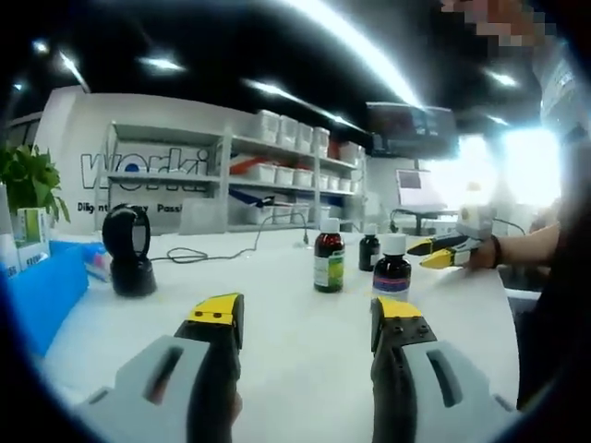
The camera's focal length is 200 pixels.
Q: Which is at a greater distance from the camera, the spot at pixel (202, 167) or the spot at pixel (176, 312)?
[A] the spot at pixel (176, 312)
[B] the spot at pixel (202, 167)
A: [B]
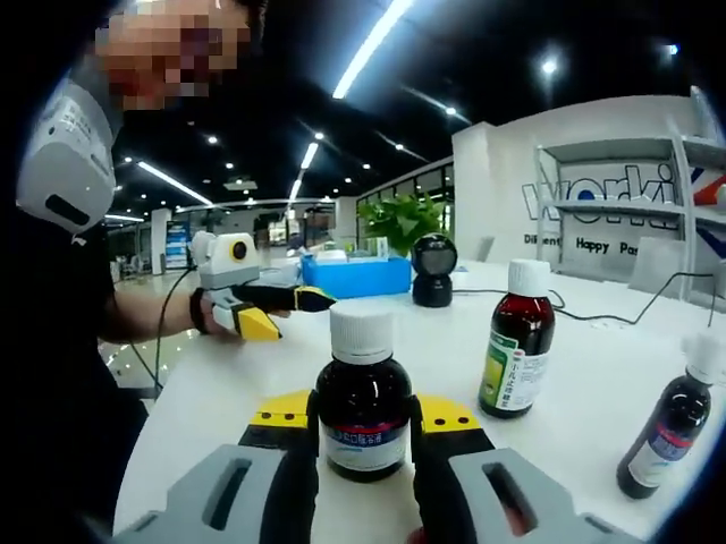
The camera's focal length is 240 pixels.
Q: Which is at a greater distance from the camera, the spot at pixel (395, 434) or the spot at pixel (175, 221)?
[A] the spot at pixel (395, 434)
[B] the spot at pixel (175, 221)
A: [B]
